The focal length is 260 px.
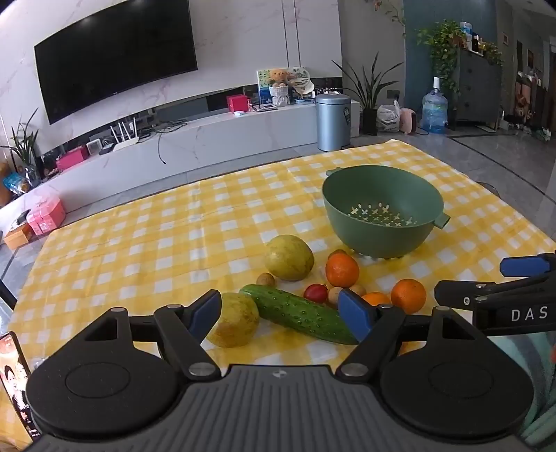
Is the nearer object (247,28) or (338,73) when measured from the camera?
(247,28)

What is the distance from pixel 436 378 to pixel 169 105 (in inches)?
80.76

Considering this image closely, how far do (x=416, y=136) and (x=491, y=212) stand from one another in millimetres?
1938

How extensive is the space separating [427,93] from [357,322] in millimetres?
2995

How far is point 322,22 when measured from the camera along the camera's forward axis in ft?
5.061

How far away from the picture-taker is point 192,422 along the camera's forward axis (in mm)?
41

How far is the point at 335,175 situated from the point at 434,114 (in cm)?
234.2

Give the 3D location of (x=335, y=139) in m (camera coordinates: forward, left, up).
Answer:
(1.684, -0.389, 0.641)

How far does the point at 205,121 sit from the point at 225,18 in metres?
0.807

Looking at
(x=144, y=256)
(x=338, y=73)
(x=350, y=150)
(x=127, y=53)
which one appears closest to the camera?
(x=144, y=256)

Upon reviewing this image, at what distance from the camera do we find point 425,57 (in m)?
1.892

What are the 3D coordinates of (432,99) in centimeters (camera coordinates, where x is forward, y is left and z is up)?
(191.7, -146.7, 126.0)

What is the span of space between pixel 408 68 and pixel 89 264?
2.821m

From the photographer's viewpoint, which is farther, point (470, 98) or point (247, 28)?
point (470, 98)

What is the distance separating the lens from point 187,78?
153.5 centimetres

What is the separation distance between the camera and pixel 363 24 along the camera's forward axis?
63.70 inches

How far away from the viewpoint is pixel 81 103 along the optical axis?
1.252 m

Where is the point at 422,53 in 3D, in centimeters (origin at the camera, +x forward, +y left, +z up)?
(186.1, -145.4, 181.9)

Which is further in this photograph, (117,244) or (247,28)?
(247,28)

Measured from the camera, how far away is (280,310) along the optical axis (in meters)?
0.282

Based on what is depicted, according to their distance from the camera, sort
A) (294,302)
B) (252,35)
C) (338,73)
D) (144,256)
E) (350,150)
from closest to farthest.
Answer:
1. (294,302)
2. (144,256)
3. (350,150)
4. (252,35)
5. (338,73)

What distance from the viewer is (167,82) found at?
1502 millimetres

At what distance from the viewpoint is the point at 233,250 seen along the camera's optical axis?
0.414 metres
